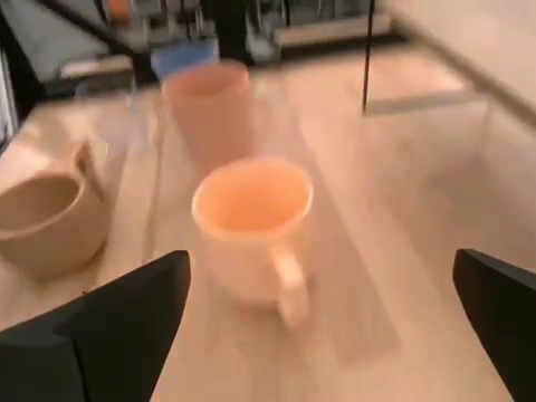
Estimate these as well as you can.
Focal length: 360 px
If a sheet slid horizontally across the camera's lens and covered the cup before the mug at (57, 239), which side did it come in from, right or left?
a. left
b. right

b

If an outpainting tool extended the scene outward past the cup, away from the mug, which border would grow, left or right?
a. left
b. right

b

